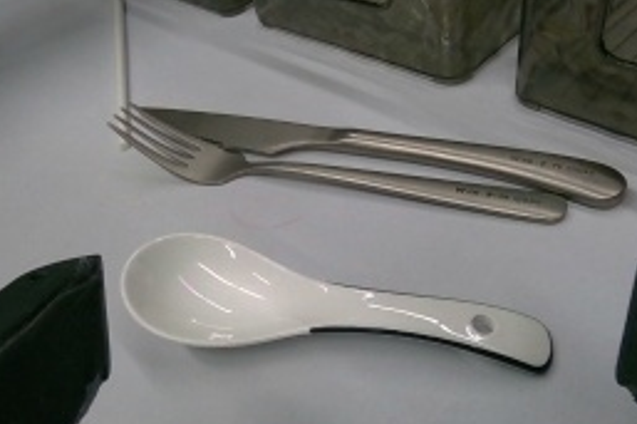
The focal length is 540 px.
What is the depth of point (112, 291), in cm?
20.8
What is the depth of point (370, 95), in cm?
25.5
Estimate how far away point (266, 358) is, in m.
0.172
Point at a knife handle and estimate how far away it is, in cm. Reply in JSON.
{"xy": [583, 179], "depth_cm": 18.8}
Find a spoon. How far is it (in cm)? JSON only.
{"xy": [209, 296], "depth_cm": 18.5}
